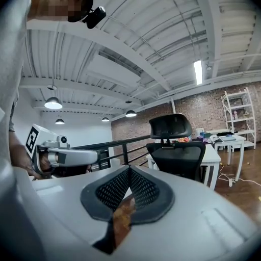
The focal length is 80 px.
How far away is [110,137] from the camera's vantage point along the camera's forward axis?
7048mm

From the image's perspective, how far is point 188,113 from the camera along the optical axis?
290.5 cm

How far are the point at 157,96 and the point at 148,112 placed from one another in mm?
1142

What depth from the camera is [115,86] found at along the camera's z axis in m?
2.893

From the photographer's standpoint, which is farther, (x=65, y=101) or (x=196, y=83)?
(x=65, y=101)

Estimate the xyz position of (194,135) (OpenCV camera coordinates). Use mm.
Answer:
(2781, 203, 2792)

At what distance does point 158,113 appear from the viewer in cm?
405.7

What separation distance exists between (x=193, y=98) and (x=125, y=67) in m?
3.094

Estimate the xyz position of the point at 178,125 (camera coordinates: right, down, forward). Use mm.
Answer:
(344, -33, 498)

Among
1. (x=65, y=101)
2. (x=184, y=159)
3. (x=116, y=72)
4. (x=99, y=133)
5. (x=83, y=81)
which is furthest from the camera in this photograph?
(x=99, y=133)

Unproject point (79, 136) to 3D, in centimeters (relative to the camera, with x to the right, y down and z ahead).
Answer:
(-384.0, 46.1, 521.8)

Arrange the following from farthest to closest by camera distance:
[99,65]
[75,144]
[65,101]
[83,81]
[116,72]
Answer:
[75,144]
[65,101]
[83,81]
[116,72]
[99,65]

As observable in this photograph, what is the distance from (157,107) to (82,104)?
4.327 m

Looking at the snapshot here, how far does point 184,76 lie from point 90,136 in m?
6.947

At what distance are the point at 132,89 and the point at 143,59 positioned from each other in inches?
64.63

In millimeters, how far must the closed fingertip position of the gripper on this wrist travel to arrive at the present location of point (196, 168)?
737

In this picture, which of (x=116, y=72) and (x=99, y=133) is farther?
(x=99, y=133)

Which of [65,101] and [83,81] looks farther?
[65,101]

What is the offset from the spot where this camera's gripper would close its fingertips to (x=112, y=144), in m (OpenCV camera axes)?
(-0.284, 0.176, 1.105)

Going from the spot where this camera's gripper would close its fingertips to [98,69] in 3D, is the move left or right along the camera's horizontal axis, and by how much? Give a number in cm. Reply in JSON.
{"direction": "left", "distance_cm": 80.6}

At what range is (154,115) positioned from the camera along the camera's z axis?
4241mm

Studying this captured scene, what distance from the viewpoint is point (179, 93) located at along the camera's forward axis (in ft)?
10.096

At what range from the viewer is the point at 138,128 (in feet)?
16.657

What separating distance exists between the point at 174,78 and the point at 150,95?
1.335 m

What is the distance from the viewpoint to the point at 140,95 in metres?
4.013

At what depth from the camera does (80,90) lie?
2.294 m

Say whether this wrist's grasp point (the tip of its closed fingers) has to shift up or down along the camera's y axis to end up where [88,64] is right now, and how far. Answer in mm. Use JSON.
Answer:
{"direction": "up", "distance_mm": 1858}
